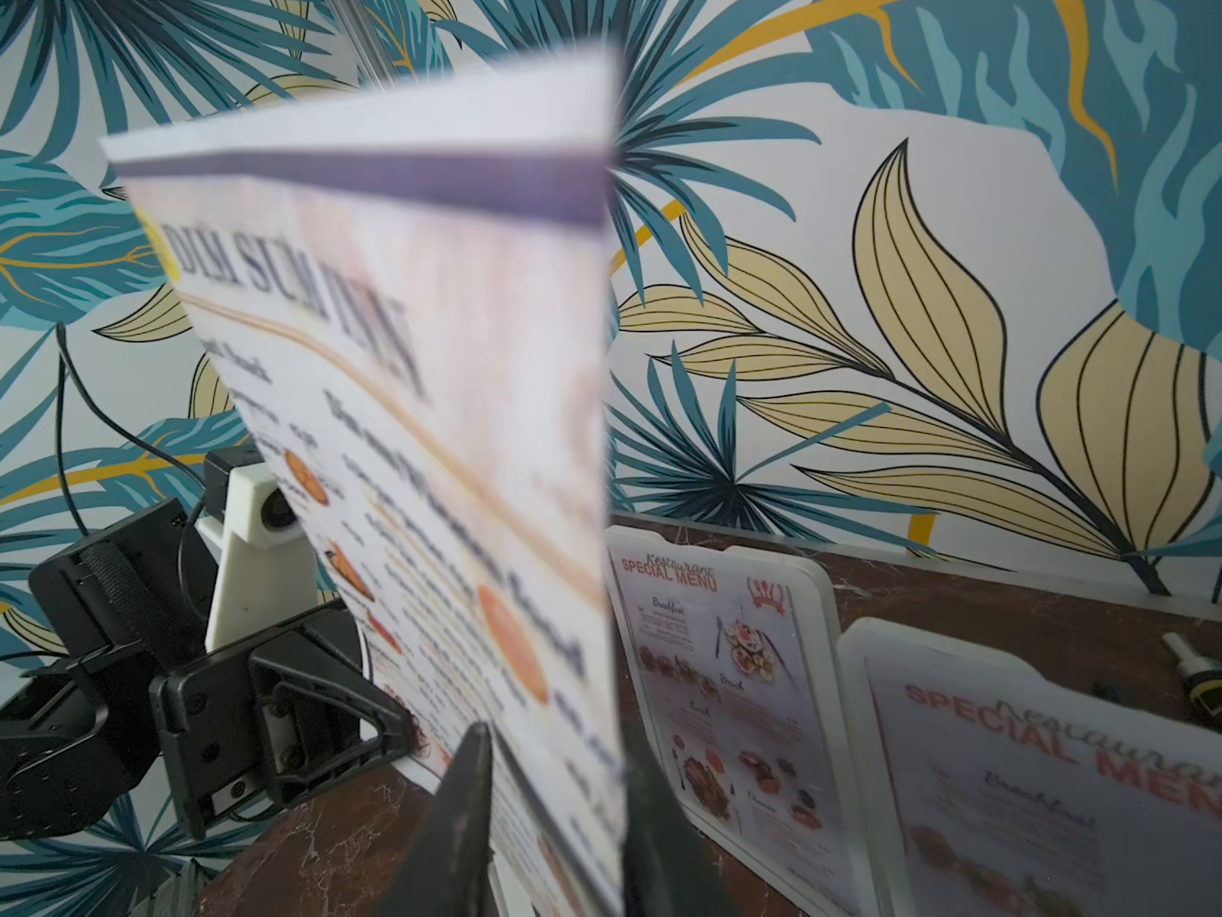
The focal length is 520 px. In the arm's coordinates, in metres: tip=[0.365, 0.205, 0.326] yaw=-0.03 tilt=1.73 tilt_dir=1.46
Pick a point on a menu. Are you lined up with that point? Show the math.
Menu: at (379, 237)
Where the gripper would land if lowered straight down: (551, 745)
Gap right in the picture: about 0.018 m, ignoring height (the point only appears left of the landing spot because of the viewpoint)
Gap up in the picture: about -0.019 m, ignoring height (the point only appears above the landing spot because of the viewpoint)
Picture right, in the arm's axes = (cos(yaw), sin(yaw)) = (cos(-0.03), sin(-0.03)) = (1.000, -0.030)
Picture up, in the arm's axes = (-sin(yaw), cos(yaw)) = (0.030, 1.000)
Move = gap right * picture right + gap up * picture up = 0.018 * (1.000, -0.030) + (-0.019) * (0.030, 1.000) = (0.017, -0.020) m
Goal = tip + move = (0.365, 0.205) + (0.017, -0.020) = (0.382, 0.185) m
Length of the move = sqrt(0.017^2 + (-0.020)^2) = 0.026 m
Lined up (within 0.02 m)? 0.026 >= 0.02, so no
